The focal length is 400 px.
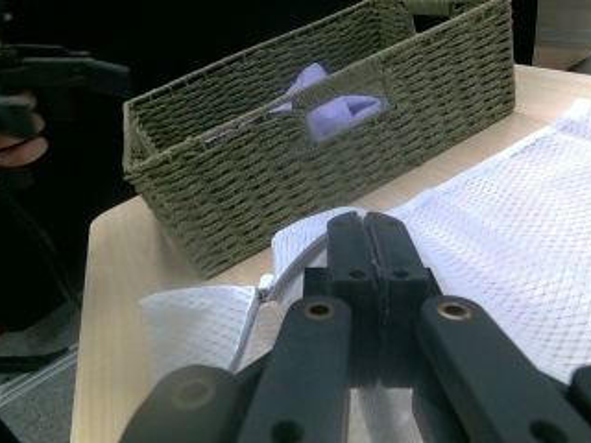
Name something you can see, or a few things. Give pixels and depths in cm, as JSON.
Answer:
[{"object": "basket", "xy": [259, 185], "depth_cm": 35.9}, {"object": "lilac garment", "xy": [342, 109], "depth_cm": 40.2}]

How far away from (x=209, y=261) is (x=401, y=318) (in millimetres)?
306

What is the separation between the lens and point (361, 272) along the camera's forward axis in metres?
0.085

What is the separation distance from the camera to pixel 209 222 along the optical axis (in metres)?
0.358

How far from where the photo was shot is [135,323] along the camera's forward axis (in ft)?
1.189

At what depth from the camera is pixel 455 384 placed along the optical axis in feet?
0.185

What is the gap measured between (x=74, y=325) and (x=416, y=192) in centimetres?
157.8

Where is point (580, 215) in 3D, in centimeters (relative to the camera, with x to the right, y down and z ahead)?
(21.0, -0.5, 27.8)

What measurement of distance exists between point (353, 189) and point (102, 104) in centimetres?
83.5

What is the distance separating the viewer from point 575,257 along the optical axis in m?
0.252

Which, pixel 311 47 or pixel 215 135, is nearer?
pixel 215 135

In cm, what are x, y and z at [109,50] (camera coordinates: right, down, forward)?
(-39.6, -36.7, 88.7)

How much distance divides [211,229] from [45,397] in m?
1.342

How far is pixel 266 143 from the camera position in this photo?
13.63 inches

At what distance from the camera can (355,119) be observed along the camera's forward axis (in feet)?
1.208

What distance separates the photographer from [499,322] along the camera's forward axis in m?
0.236

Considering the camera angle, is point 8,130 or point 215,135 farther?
point 215,135

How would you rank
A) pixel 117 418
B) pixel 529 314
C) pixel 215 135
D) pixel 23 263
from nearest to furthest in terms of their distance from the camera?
pixel 529 314
pixel 117 418
pixel 215 135
pixel 23 263
